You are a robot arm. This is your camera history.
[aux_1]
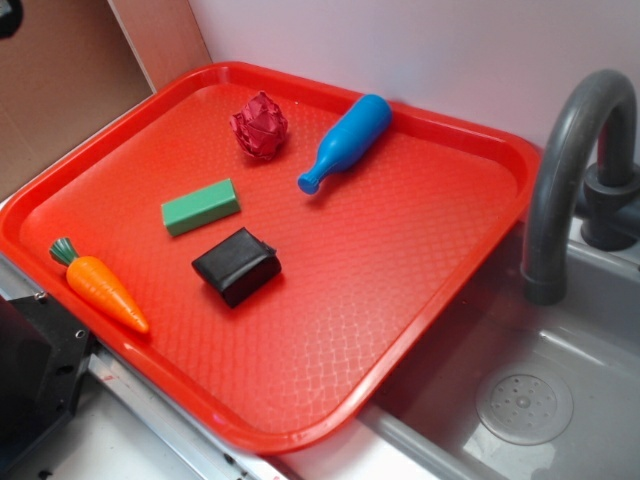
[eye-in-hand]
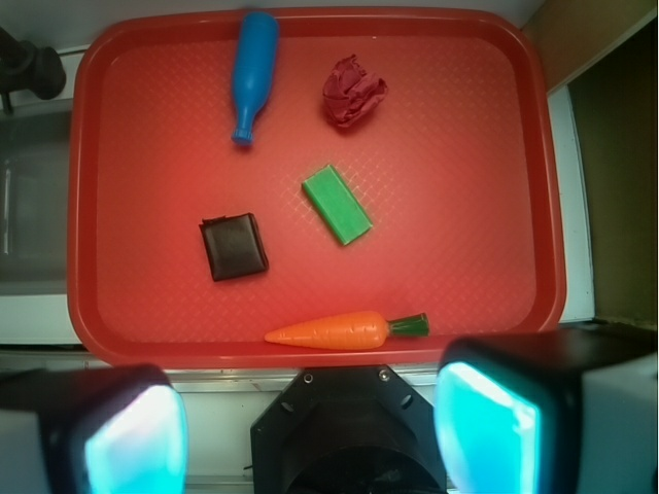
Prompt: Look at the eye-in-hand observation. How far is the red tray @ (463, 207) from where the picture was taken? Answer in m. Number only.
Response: 0.296

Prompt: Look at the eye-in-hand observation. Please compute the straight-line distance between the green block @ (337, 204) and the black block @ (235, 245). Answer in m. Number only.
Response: 0.090

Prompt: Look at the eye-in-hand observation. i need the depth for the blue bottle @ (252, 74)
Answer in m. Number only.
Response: 0.278

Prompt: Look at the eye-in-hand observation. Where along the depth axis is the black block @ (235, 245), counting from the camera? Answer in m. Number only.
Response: 0.274

